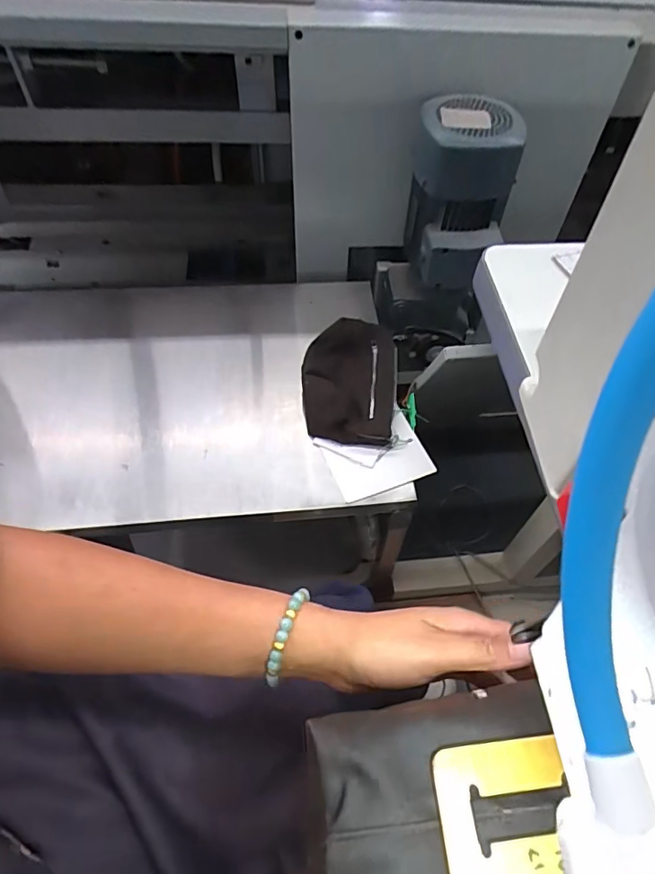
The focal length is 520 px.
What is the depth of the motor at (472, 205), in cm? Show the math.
Endpoints: (477, 94), (449, 290)
Real span ≈ 30.7 cm
Span in the image = √((477 − 449)² + (290 − 94)²) = 198 px
Depth = focal length × real span / span in the image = 520 × 30.7 / 198 = 80.6 cm
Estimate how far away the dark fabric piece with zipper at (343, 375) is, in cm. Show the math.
Endpoints: (349, 318), (349, 446)
Real span ≈ 19.6 cm
Span in the image = 446 − 318 = 128 px
Depth = focal length × real span / span in the image = 520 × 19.6 / 128 = 79.6 cm
